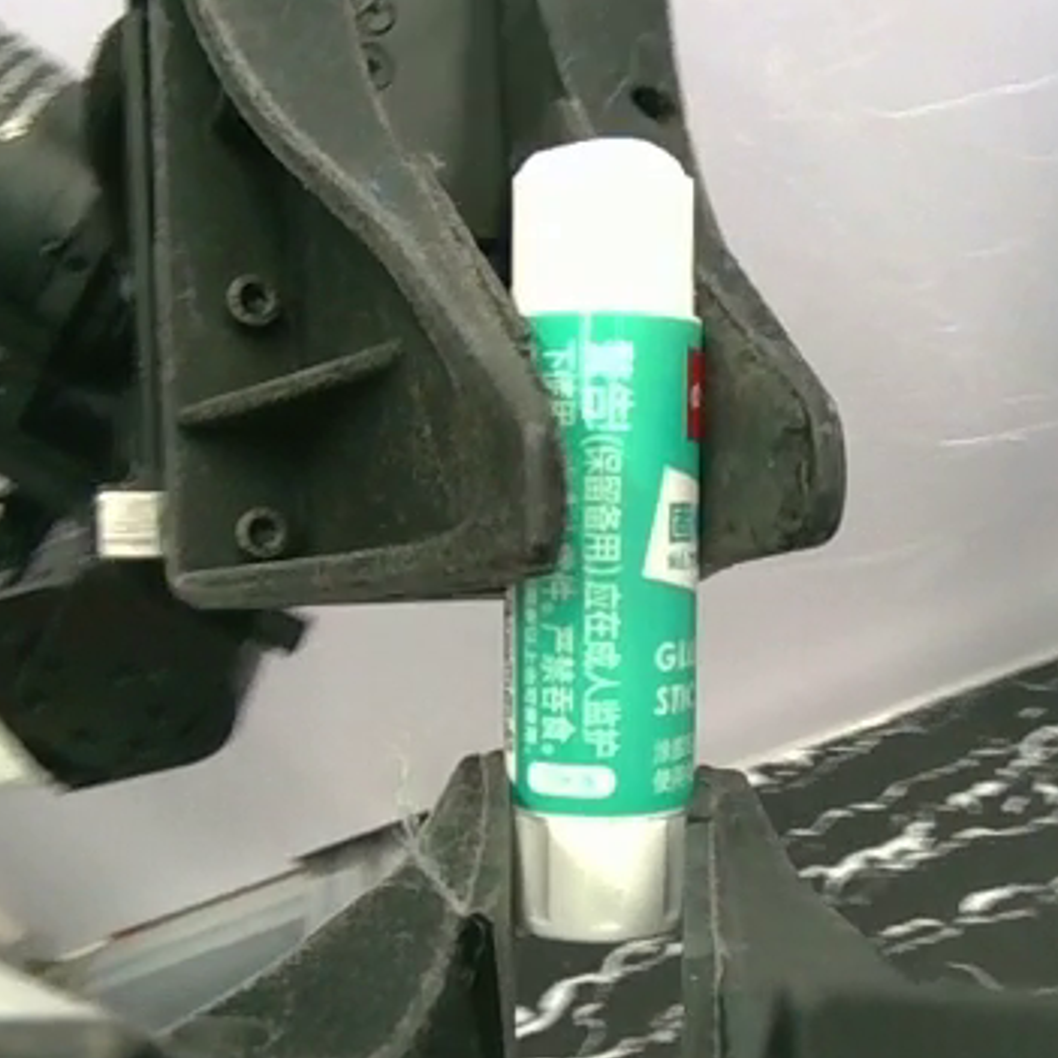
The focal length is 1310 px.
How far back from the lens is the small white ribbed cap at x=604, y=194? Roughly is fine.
12 cm.

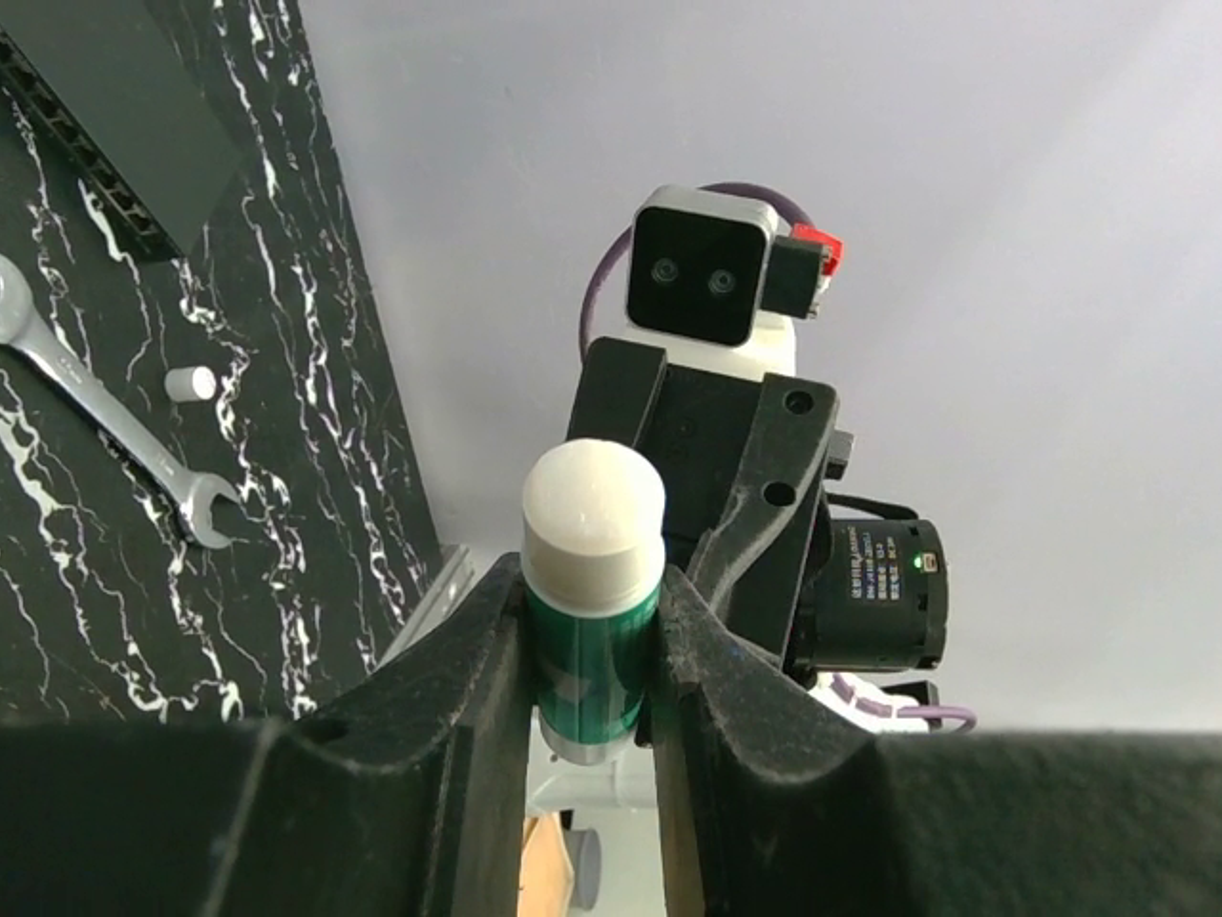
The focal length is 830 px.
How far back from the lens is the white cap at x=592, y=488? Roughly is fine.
10 cm.

